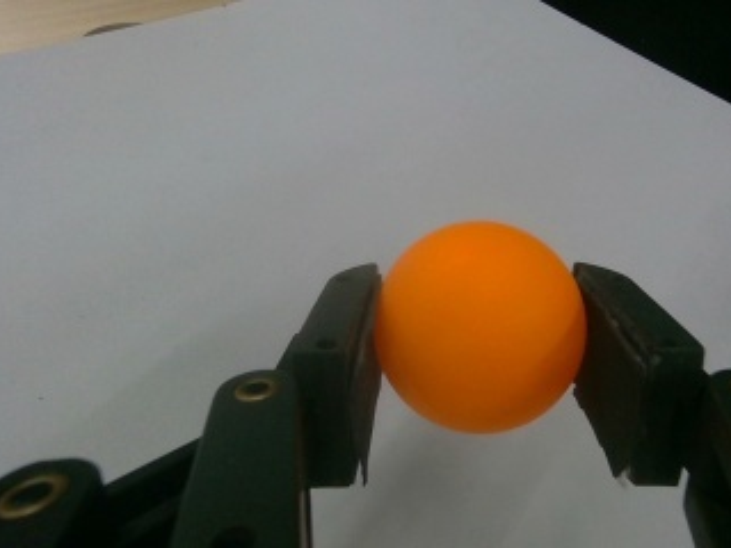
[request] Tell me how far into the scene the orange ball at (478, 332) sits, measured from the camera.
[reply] Approximately 73 millimeters.
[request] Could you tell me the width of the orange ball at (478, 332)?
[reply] 35 millimeters, roughly.
